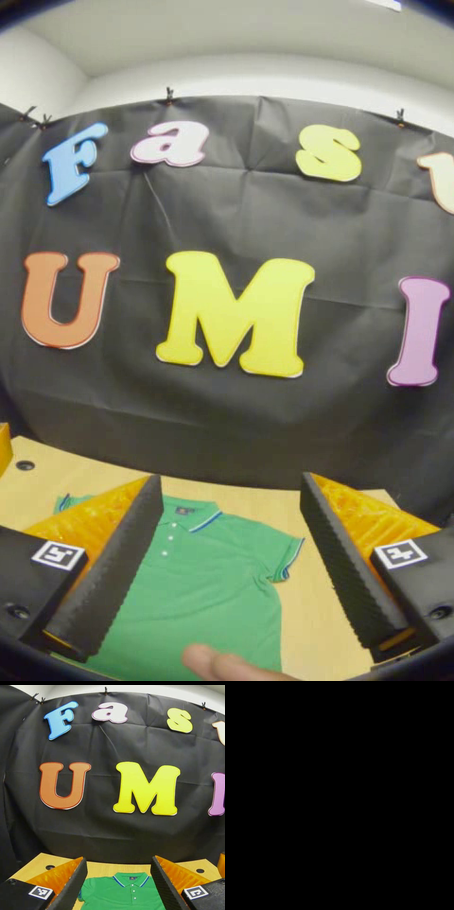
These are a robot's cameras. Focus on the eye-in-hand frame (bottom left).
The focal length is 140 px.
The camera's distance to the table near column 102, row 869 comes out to 0.60 m.
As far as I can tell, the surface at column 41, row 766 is 0.70 m from the camera.
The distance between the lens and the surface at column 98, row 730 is 0.69 m.
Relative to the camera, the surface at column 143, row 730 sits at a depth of 0.67 m.
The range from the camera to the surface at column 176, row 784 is 0.65 m.
